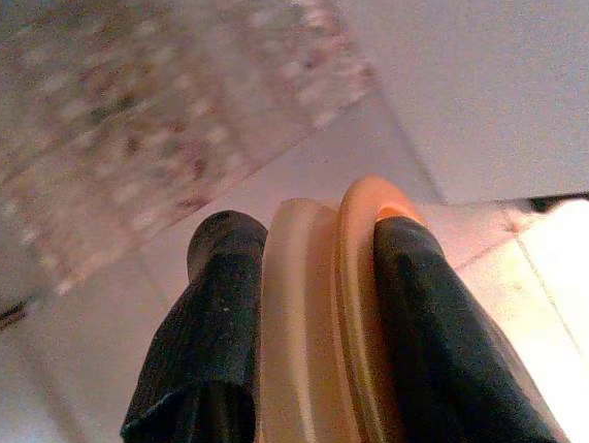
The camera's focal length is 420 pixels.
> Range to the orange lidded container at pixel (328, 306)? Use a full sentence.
From where the picture was taken, the orange lidded container at pixel (328, 306) is about 3.0 in away.
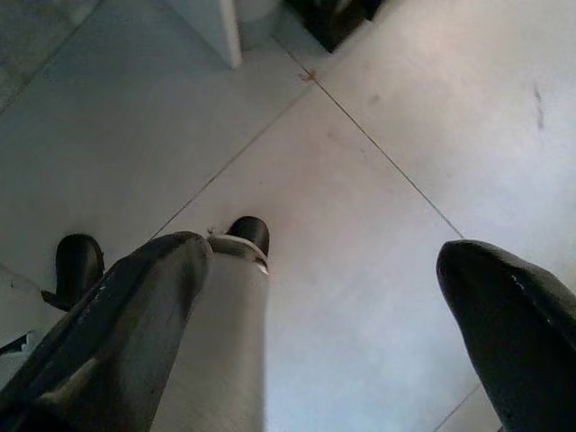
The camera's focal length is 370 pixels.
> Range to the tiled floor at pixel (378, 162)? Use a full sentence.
From where the picture was taken, the tiled floor at pixel (378, 162) is about 24.4 in away.
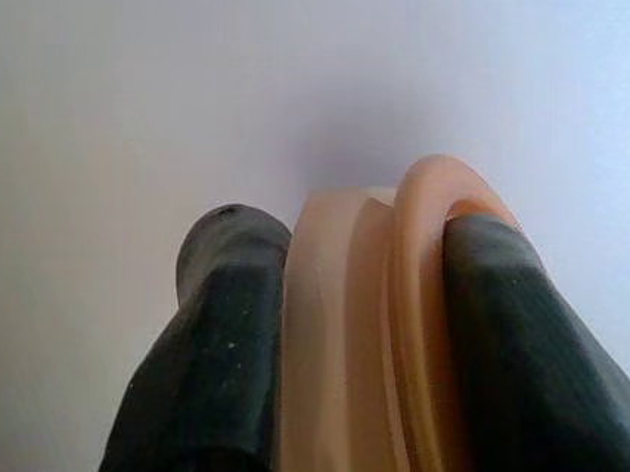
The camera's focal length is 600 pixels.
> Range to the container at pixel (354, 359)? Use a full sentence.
From where the picture was taken, the container at pixel (354, 359) is about 2.8 in away.
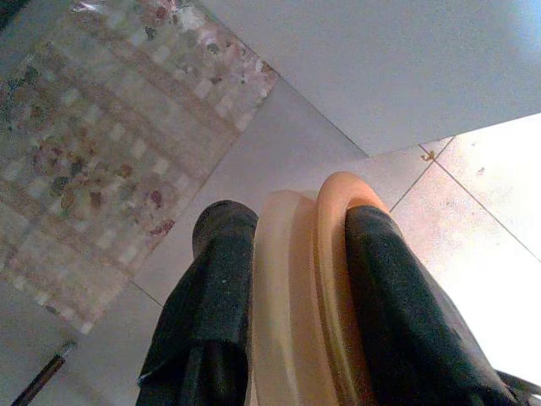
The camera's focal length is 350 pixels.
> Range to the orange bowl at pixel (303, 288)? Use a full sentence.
From where the picture was taken, the orange bowl at pixel (303, 288) is about 2.8 in away.
